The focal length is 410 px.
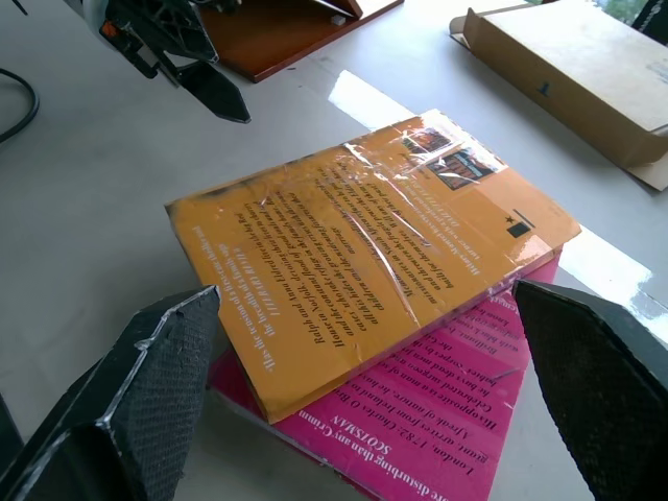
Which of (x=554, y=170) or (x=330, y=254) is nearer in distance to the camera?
(x=330, y=254)

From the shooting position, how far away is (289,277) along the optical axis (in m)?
0.21

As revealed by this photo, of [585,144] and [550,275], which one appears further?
[585,144]

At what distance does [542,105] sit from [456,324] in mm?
343

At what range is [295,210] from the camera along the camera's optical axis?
0.25 meters

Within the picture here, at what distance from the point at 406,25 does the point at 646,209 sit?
367 millimetres

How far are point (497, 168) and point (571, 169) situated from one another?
16.4 centimetres

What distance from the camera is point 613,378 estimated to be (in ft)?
0.22

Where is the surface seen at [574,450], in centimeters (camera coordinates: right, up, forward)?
(4.5, -3.7, 7.5)

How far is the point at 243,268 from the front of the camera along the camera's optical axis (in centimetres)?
21.7

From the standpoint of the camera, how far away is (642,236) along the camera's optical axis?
1.141 feet

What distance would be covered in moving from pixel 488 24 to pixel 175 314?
529 mm

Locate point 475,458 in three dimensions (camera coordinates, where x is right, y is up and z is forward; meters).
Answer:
(0.069, -0.098, 0.191)

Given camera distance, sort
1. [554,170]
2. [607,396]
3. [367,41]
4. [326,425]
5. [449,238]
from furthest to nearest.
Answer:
[367,41]
[554,170]
[449,238]
[326,425]
[607,396]

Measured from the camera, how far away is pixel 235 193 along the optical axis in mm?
254

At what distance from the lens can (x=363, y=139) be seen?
0.30 meters

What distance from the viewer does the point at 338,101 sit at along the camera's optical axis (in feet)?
1.39

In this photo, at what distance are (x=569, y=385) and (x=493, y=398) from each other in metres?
0.15

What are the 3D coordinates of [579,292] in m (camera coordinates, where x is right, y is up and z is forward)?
(0.050, -0.008, 0.082)

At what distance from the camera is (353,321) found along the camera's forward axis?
0.660 ft

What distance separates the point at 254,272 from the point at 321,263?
36 millimetres

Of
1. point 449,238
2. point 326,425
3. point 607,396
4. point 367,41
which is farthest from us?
point 367,41

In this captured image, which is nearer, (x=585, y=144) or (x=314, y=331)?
(x=314, y=331)
